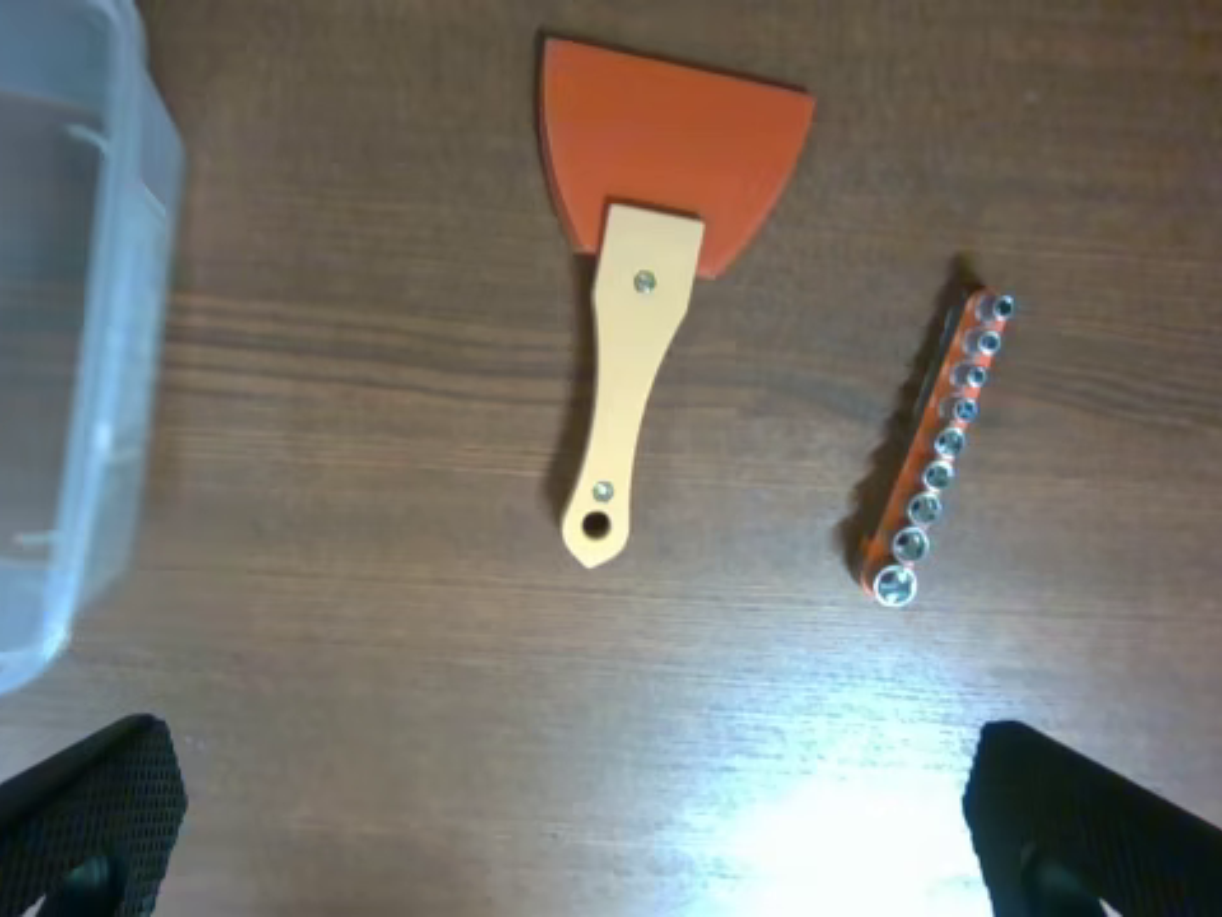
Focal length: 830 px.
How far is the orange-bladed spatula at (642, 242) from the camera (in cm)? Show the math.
Physical size: about 17.8 cm
Edge pixels: (574, 553), (681, 67)
Apparent size = sqrt((681 - 574)^2 + (553 - 67)^2) = 498 px
Distance = focal length * physical size / apparent size = 830 * 17.8 / 498 = 29.7 cm
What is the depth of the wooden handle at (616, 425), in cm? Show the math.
Physical size: about 13.0 cm
Edge pixels: (589, 567), (657, 212)
Apparent size = sqrt((657 - 589)^2 + (567 - 212)^2) = 361 px
Distance = focal length * physical size / apparent size = 830 * 13.0 / 361 = 29.9 cm
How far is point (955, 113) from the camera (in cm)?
30.3
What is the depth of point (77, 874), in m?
0.078
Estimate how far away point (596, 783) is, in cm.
33.5
